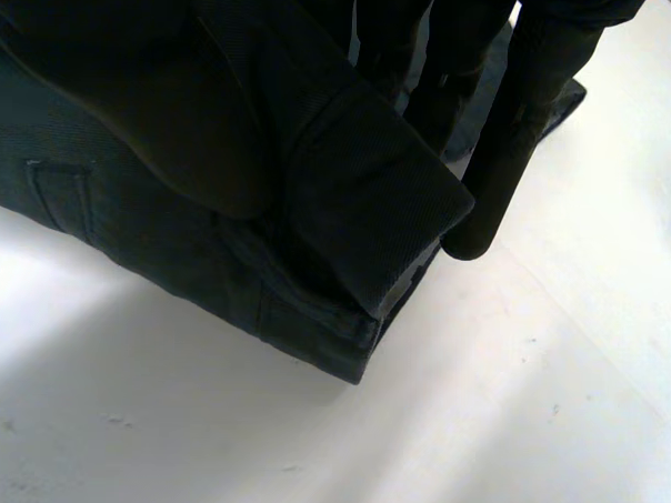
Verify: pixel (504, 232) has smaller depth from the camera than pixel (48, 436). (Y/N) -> N
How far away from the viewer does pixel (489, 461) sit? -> 19.4 cm.
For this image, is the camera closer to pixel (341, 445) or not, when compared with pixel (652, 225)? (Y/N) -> Y
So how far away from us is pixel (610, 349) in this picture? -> I'd say 24.8 cm.
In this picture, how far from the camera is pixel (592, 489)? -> Roughly 20.6 cm from the viewpoint.
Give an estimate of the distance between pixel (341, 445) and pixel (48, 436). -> About 10.5 cm apart.
